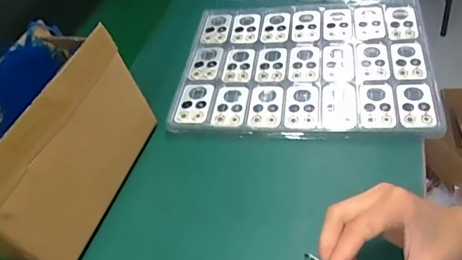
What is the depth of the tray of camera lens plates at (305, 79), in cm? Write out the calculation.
Endpoints: (168, 111), (443, 108)
True size ≈ 35.5 cm
Size in pixels = √((443 − 168)² + (111 − 108)²) = 275 px
Focal length ≈ 420 px
Depth = focal length × true size / size in pixels = 420 × 35.5 / 275 = 54.2 cm
